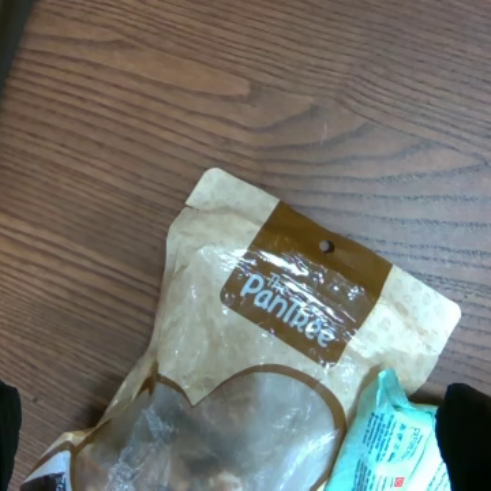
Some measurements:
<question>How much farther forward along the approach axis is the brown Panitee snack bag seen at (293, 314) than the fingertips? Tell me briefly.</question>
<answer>Around 11.6 centimeters forward.</answer>
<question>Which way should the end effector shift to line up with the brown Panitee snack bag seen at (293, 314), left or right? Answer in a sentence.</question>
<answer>For the brown Panitee snack bag seen at (293, 314), it's right.</answer>
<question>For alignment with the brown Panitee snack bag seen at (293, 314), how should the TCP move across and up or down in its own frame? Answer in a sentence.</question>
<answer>The in-plane displacement from the gripper axis to the brown Panitee snack bag seen at (293, 314) amounts to 3.6 centimeters right and 5.7 centimeters down.</answer>
